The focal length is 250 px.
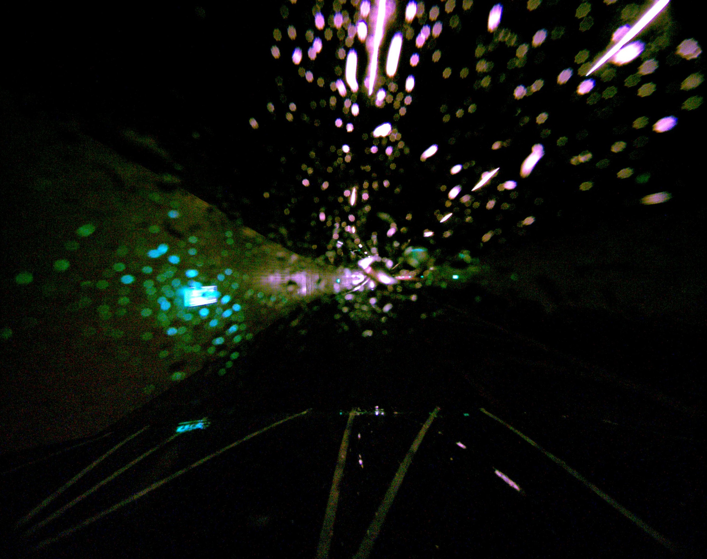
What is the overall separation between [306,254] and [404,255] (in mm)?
29460

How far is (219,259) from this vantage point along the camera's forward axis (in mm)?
5117

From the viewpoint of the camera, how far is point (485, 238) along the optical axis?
19.4m

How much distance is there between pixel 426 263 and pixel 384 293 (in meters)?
27.1

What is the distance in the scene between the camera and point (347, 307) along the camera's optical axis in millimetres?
14791

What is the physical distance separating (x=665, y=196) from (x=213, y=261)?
11.7m

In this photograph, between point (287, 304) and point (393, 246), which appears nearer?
point (287, 304)

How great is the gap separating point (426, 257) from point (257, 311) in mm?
43042

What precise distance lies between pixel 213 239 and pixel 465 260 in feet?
77.8

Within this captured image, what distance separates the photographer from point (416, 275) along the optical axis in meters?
62.1

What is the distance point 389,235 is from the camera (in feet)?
70.3

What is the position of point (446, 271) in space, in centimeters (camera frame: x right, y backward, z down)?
(1183, -3214, -132)

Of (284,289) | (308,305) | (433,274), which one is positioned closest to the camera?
(284,289)

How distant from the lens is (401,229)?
739 inches

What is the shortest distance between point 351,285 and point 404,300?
23.5 m

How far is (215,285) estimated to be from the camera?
16.3ft

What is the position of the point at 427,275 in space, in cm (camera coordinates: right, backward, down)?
(1366, -4707, -125)

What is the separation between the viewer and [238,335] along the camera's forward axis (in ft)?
19.3

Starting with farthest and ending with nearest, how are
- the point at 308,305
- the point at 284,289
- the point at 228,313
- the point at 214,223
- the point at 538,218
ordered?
1. the point at 308,305
2. the point at 538,218
3. the point at 284,289
4. the point at 228,313
5. the point at 214,223

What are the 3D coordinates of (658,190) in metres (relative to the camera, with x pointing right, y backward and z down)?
(8.64, -7.07, -2.62)

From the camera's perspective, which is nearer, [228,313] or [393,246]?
[228,313]

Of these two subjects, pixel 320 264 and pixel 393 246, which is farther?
pixel 393 246

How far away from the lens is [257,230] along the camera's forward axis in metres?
7.39
